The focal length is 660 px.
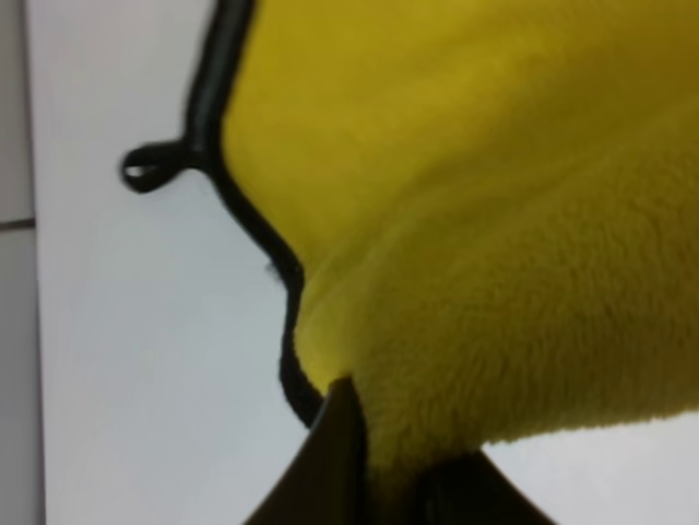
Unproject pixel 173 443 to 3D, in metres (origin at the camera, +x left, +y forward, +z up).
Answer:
(0.090, 0.346, -0.095)

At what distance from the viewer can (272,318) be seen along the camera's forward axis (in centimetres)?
28.8

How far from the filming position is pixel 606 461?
7.97 inches

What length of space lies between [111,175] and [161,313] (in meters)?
0.078

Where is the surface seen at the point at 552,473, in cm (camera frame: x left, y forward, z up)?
(-6.5, 21.4, -6.8)

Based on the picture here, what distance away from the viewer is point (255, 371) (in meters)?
0.299

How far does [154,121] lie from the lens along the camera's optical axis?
0.321m

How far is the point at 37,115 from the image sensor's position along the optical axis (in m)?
0.388

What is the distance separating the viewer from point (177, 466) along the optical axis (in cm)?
34.6

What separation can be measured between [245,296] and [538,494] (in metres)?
0.147

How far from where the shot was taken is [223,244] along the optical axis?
30.2 centimetres

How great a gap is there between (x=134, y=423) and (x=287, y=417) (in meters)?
0.121

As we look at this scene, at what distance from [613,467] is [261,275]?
0.157m

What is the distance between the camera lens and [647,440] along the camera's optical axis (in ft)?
0.636

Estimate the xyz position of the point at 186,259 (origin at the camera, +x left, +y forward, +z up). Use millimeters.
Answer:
(78, 321, 0)

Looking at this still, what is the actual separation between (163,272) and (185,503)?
12.0 cm

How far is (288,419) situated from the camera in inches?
11.38
